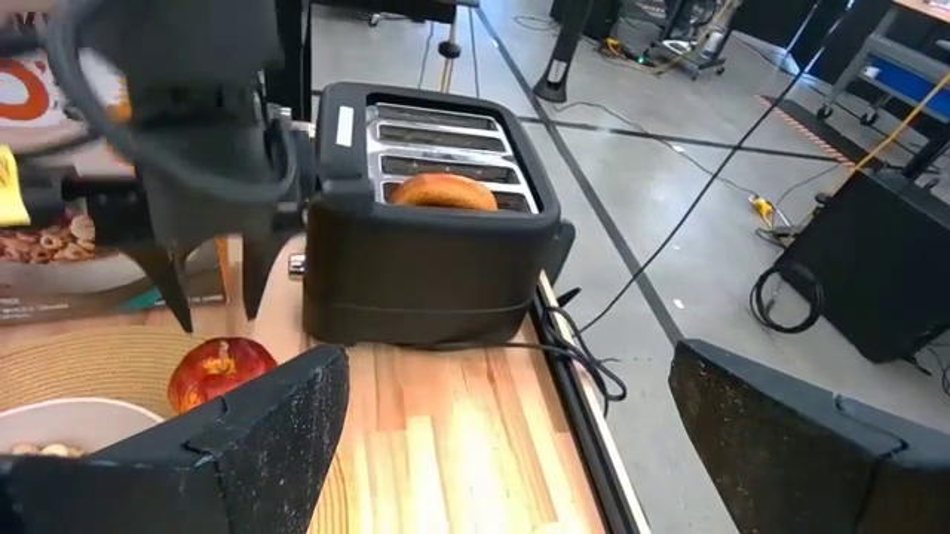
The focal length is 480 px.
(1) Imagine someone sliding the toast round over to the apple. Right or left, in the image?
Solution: left
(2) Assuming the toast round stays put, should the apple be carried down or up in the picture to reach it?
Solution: up
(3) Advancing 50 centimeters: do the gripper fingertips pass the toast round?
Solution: Yes.
